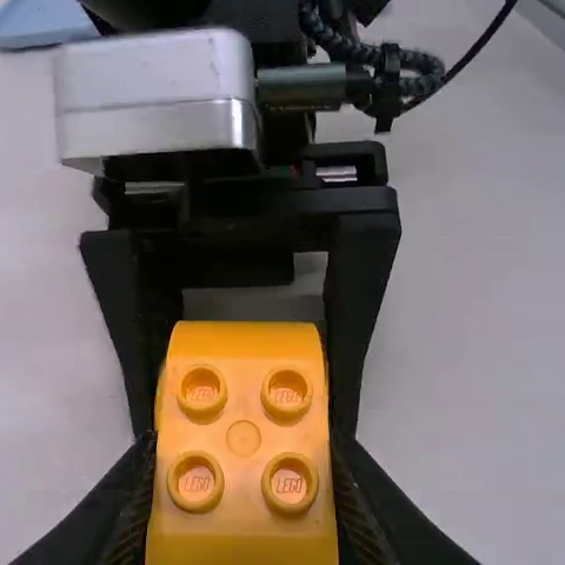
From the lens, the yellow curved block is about 3.3 inches away.
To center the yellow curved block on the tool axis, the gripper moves 0.0 inches left and 0.4 inches up.
